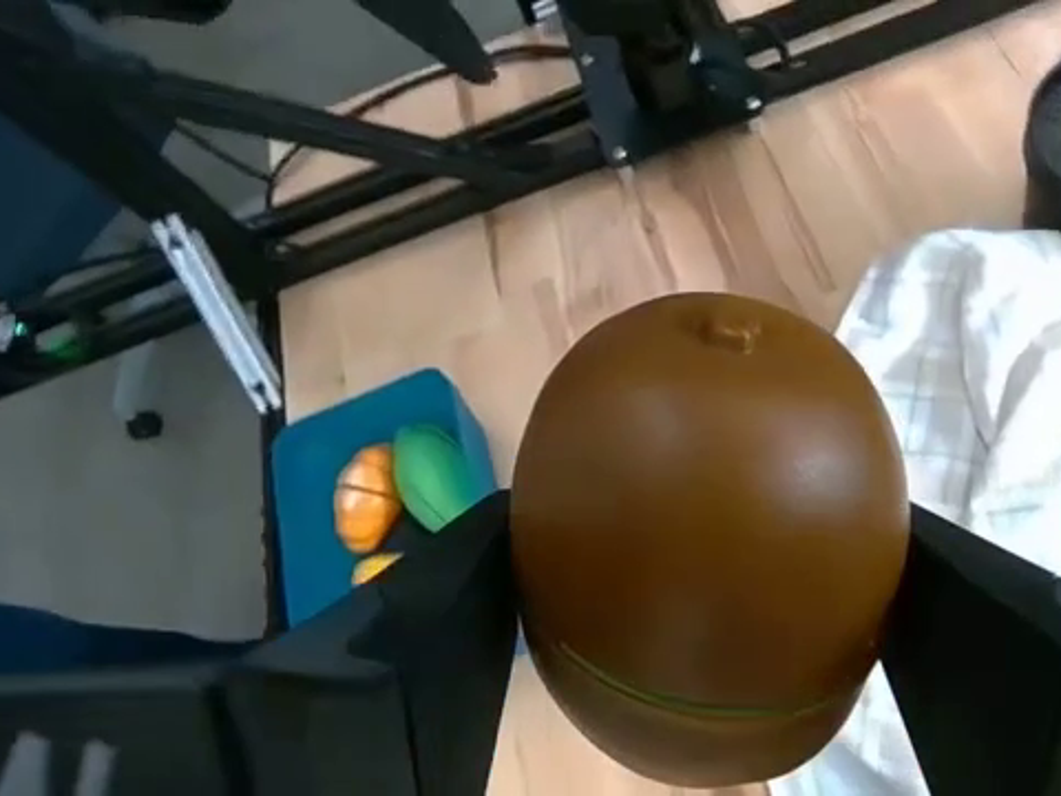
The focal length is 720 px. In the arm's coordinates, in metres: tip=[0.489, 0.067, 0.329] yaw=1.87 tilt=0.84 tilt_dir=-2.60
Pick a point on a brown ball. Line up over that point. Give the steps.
Brown ball: at (710, 531)
Going straight down, the gripper lands at: (698, 520)
Gap right in the picture ~ 0.007 m
Gap up in the picture ~ -0.012 m
Picture right, in the arm's axes = (cos(yaw), sin(yaw)) = (cos(1.87), sin(1.87)) = (-0.295, 0.956)
Picture up, in the arm's axes = (-sin(yaw), cos(yaw)) = (-0.956, -0.295)
Move = gap right * picture right + gap up * picture up = 0.007 * (-0.295, 0.956) + (-0.012) * (-0.956, -0.295) = (0.009, 0.010) m
Goal = tip + move = (0.489, 0.067) + (0.009, 0.010) = (0.498, 0.077) m
Length of the move = sqrt(0.009**2 + 0.010**2) = 0.013 m
Lined up already (within 0.02 m)? 0.013 < 0.02, so yes
